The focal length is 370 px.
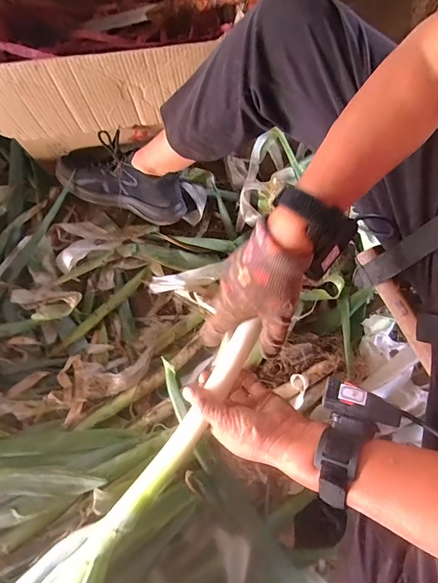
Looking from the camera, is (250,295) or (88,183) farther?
(88,183)

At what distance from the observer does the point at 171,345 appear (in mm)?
699

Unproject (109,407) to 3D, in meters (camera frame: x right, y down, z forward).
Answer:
(-0.180, 0.193, 0.664)

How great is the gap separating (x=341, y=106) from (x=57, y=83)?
1.381 feet

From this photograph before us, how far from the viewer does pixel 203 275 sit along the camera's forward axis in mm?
676

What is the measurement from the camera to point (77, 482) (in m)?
0.538

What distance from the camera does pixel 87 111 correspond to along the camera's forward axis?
2.042ft

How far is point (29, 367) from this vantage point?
0.711 meters

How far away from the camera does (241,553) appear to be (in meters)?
0.565

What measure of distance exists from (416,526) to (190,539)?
429mm

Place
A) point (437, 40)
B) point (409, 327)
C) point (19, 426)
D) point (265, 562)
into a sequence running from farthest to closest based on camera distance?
point (19, 426) → point (265, 562) → point (409, 327) → point (437, 40)

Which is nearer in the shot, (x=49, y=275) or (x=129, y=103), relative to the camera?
(x=129, y=103)

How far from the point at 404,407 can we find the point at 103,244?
61.3cm

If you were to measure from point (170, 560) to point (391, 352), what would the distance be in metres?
0.488

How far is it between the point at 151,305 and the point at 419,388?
0.499 m

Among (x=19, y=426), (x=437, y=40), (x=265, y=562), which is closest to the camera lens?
(x=437, y=40)

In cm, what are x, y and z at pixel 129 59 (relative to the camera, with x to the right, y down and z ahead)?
(-12.7, -33.9, 54.5)

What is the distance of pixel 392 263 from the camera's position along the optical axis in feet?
1.450

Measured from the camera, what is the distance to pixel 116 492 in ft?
1.759

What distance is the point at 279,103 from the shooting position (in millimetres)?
462

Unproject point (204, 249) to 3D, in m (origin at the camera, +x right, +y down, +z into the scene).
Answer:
(-0.024, -0.085, 0.724)

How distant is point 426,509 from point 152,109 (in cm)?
64.5
